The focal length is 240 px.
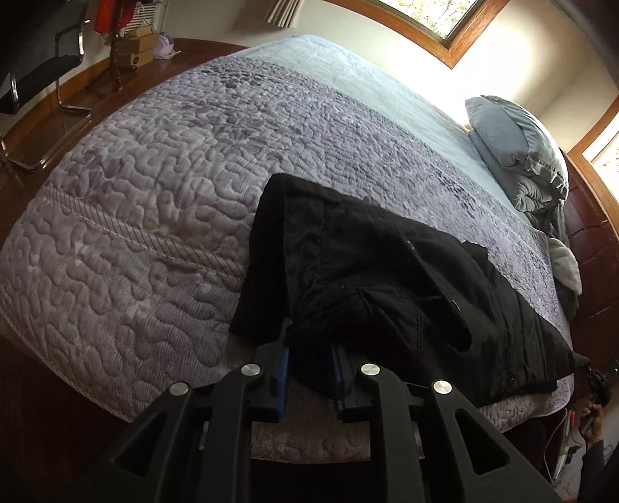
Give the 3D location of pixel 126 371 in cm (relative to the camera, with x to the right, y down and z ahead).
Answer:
(-12.8, 7.6, 11.6)

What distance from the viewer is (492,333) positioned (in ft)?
0.550

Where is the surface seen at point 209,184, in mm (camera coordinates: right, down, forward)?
(-94, -73, 199)

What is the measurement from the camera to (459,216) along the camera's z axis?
1.380 feet

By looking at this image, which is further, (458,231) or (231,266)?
(458,231)

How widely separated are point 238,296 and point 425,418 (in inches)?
5.99

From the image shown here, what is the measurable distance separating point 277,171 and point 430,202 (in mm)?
286

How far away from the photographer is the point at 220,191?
201mm

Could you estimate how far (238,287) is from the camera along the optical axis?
0.179 m

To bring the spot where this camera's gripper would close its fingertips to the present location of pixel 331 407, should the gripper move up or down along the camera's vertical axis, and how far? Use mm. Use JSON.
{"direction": "down", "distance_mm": 77}

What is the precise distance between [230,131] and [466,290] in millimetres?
313

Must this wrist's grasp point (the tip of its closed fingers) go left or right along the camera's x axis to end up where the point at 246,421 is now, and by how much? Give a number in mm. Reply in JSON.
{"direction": "left", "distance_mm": 17}

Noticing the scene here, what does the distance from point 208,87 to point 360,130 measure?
296 millimetres

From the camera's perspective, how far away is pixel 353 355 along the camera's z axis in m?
0.085

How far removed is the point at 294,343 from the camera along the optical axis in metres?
0.098

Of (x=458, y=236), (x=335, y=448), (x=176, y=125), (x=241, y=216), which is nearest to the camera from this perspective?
(x=335, y=448)

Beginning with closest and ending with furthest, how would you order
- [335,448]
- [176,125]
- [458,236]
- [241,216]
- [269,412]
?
[269,412] < [335,448] < [241,216] < [176,125] < [458,236]

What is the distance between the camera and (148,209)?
17.3 centimetres

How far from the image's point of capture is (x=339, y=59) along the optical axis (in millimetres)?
756

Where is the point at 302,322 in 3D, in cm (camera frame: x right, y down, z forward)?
(-0.3, 2.6, 10.2)

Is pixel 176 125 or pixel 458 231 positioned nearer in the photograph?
pixel 176 125

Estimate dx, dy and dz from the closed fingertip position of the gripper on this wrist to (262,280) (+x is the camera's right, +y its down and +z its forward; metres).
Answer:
(-0.033, -0.022, 0.033)

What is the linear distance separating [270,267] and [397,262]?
0.086 m

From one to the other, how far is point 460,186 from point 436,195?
0.206 metres

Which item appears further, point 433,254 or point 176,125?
point 176,125

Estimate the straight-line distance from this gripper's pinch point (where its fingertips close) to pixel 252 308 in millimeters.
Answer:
46

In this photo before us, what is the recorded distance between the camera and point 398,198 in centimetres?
32.8
